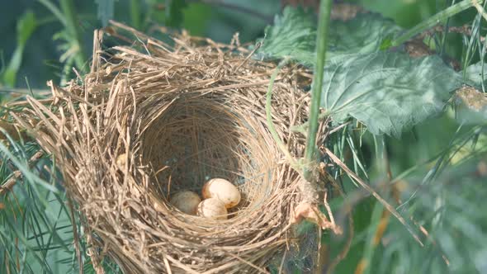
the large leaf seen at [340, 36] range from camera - 432 millimetres
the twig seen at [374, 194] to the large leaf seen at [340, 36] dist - 104 millimetres
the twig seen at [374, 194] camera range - 359 millimetres
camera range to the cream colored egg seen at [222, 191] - 411 millimetres
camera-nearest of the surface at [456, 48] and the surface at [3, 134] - The surface at [3, 134]
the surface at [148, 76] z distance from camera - 396 millimetres
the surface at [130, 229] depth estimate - 353 millimetres
